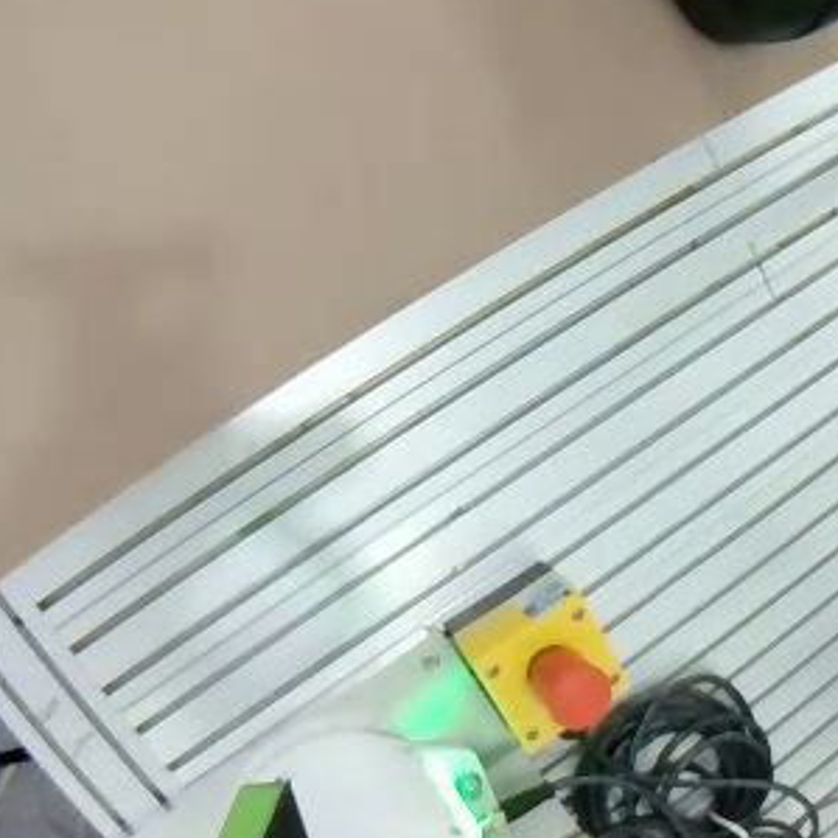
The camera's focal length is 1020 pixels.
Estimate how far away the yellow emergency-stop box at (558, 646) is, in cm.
56.9
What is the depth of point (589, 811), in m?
0.637
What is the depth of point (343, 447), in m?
0.552
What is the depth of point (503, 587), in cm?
60.9
